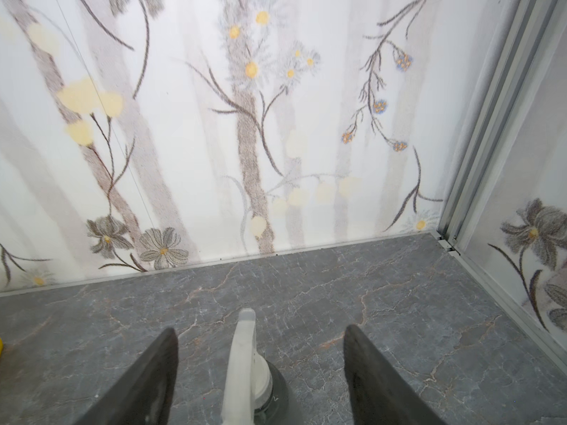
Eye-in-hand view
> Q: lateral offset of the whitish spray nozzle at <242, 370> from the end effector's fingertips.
Left: 8 mm
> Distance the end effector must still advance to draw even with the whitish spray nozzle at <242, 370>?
Roughly 22 mm
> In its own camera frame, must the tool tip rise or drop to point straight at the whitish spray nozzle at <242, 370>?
Down
